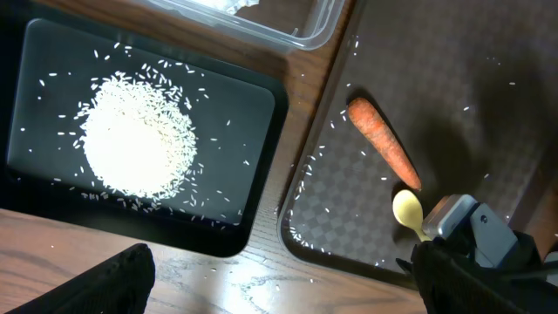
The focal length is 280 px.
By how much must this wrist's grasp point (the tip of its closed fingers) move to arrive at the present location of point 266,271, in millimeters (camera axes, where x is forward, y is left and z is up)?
(245, 17, -104)

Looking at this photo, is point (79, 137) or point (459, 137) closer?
point (79, 137)

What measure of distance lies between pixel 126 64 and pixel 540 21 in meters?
0.446

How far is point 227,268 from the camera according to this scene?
335 millimetres

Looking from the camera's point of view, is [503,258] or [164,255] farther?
[164,255]

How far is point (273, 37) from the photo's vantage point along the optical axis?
0.946 ft

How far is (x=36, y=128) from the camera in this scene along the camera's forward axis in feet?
0.933

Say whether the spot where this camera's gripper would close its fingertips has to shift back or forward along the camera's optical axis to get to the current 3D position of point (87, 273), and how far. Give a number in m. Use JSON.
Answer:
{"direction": "back", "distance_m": 0.025}

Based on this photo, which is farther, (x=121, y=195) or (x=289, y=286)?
(x=289, y=286)

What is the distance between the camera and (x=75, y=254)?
0.315m

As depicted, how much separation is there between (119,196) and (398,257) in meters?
0.335

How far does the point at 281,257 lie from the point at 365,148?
16.2 centimetres

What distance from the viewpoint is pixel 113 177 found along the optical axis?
300 mm

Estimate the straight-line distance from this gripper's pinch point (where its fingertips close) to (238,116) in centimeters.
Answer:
22.3

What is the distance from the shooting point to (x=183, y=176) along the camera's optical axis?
0.306 metres

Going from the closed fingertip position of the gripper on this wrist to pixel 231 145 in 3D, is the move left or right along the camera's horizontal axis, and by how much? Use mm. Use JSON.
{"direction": "left", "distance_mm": 53}

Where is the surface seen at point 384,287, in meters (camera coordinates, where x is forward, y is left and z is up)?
(0.359, -0.132, -0.166)

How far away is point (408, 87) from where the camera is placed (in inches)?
12.23

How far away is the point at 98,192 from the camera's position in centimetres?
30.2

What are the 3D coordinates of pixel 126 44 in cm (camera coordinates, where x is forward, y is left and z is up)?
(27.7, 15.2, 11.2)

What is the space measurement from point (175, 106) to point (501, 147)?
0.376 metres

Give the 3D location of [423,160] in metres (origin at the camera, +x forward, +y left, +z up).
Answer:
(0.328, -0.165, -0.004)

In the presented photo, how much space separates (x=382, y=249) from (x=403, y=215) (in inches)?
1.98

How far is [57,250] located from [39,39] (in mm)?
222

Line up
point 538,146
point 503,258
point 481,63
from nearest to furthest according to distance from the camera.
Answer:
point 503,258
point 481,63
point 538,146

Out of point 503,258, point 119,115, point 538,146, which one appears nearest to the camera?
point 503,258

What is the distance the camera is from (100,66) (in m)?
0.279
